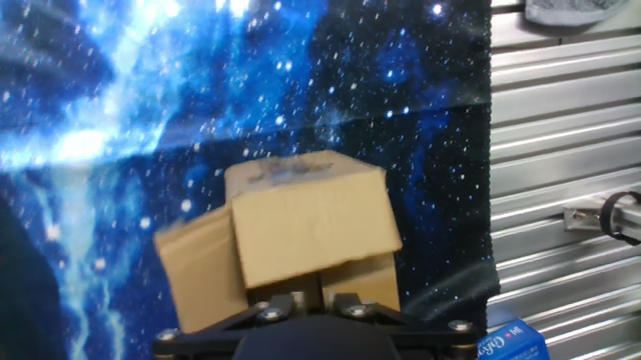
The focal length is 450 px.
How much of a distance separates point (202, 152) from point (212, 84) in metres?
0.063

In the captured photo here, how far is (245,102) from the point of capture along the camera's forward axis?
1.385 ft

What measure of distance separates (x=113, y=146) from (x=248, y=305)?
200mm

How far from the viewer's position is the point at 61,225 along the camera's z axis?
0.402 metres

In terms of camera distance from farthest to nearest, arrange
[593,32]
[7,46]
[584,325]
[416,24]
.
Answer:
[584,325] > [593,32] > [416,24] > [7,46]

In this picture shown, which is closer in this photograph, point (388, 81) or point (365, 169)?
point (365, 169)

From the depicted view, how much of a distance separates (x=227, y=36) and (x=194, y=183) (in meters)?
0.138

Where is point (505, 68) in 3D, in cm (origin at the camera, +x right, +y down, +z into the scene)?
(19.3, -11.5, 48.4)

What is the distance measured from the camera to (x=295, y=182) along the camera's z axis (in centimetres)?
31.7

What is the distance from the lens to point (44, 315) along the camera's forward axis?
41.2 cm

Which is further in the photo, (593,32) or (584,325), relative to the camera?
(584,325)

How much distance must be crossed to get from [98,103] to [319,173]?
208 millimetres

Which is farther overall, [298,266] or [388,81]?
[388,81]

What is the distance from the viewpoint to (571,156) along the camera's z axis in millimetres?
527

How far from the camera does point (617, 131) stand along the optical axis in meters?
0.538

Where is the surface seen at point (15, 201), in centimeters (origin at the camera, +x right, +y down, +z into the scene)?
(-26.4, 2.2, 39.0)

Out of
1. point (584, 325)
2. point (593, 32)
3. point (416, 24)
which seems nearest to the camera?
point (416, 24)

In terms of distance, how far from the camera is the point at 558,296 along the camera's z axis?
56.0 cm

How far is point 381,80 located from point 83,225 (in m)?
0.308

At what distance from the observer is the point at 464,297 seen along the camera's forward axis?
51.5cm

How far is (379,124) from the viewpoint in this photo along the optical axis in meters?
0.458

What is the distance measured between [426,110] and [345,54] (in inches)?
4.07

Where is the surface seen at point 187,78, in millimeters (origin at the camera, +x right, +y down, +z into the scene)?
(-122, -88, 406)
